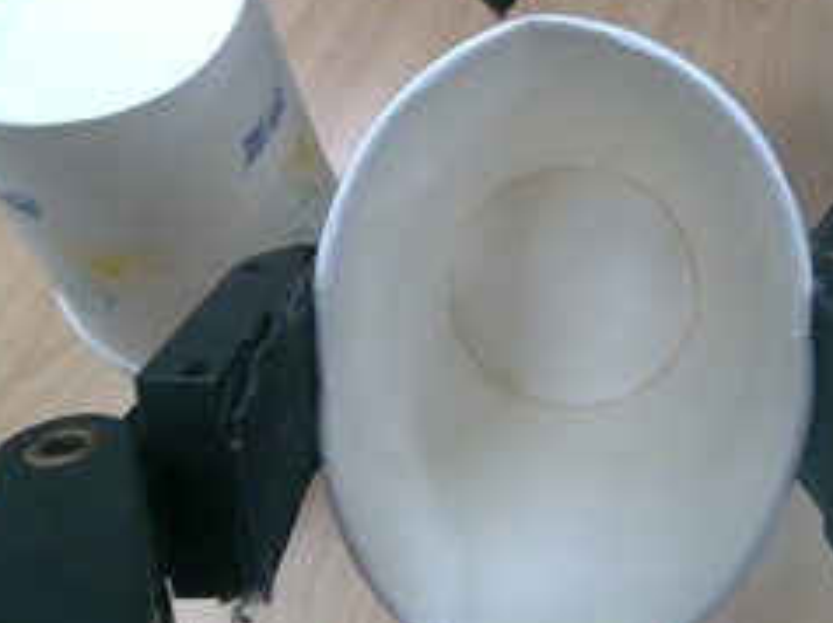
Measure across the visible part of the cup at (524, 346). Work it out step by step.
Real span ≈ 6.1 cm
Edges: (320, 346), (810, 346)
Span in pixels = 810 - 320 = 490 px
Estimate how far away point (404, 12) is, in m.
0.348
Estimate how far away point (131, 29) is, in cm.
11.4
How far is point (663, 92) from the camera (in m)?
0.096
